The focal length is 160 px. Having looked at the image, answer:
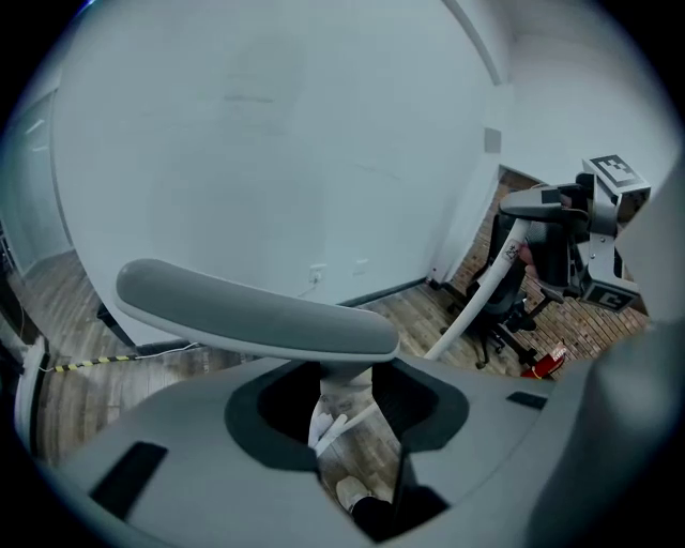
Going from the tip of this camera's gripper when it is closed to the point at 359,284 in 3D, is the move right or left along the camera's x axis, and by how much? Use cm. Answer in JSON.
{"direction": "right", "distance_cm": 9.9}

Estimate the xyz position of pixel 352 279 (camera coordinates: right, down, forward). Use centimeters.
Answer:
(6.1, 4.5, 99.4)

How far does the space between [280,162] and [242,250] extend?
0.339m

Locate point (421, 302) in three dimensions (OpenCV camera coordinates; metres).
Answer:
(0.727, 0.276, 1.402)

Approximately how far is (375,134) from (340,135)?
15.7 cm

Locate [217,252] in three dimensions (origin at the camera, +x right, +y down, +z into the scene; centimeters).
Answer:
(-44.4, -7.3, 48.9)

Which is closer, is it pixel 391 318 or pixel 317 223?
pixel 317 223

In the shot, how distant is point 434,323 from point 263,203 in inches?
55.78

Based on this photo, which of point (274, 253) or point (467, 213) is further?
point (467, 213)

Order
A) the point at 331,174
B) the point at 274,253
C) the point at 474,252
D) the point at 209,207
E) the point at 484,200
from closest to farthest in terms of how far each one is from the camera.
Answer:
the point at 209,207, the point at 331,174, the point at 274,253, the point at 484,200, the point at 474,252

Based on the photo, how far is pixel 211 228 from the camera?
43.6 cm

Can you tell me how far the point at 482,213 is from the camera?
3.868 feet

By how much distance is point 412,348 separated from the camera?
0.988 metres

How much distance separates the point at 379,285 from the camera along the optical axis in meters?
1.208

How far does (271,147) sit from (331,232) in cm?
40.7

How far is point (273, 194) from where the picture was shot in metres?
0.489

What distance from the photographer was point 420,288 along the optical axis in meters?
1.584

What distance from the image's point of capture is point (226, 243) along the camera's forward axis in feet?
1.617

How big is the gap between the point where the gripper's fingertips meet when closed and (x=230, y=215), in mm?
560

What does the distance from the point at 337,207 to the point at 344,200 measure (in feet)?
0.127

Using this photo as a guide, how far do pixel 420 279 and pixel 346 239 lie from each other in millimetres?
1162

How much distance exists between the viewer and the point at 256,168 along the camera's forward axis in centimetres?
41.2

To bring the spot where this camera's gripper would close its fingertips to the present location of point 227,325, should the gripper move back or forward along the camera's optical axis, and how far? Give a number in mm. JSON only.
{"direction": "back", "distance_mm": 64}

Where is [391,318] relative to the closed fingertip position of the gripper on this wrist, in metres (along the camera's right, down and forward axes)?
(0.360, 0.296, 1.068)

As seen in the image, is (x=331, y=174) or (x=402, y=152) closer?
(x=331, y=174)

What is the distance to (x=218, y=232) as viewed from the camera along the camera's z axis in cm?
45.8

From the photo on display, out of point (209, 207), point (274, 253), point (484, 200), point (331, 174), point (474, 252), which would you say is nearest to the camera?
point (209, 207)
